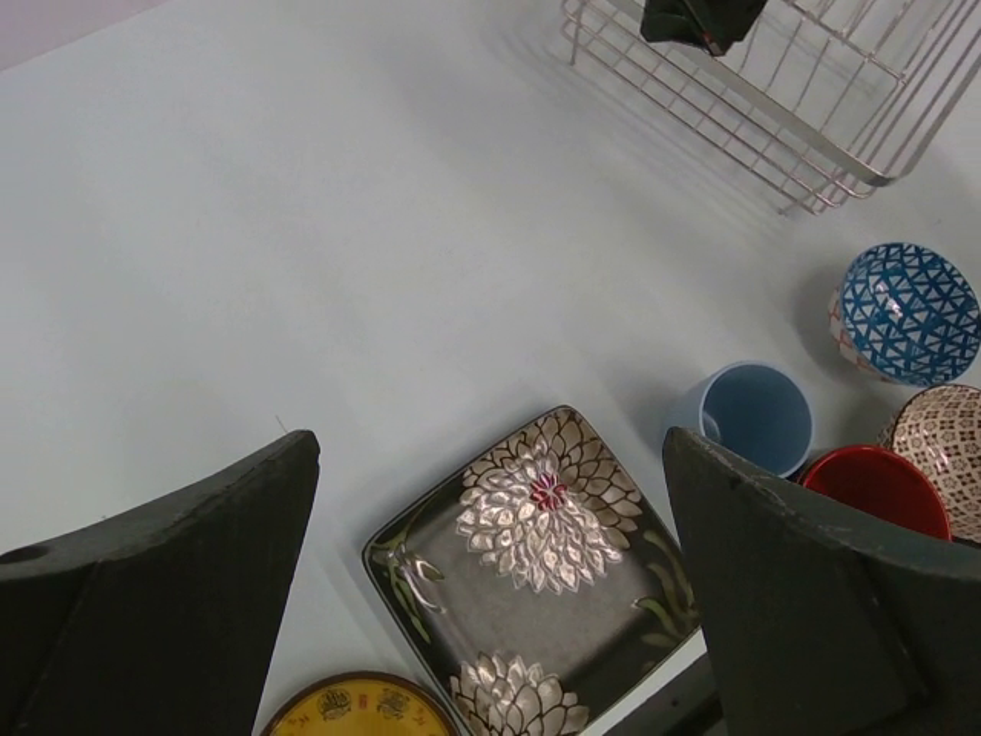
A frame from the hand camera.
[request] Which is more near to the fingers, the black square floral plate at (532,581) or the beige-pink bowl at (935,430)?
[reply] The black square floral plate is the nearer one.
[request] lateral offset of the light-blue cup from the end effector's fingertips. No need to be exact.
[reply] It's 18 cm right.
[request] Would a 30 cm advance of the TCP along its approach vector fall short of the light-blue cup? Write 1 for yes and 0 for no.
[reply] 0
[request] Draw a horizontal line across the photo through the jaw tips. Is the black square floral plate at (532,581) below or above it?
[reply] The black square floral plate at (532,581) appears below the jaw tips in the photo.
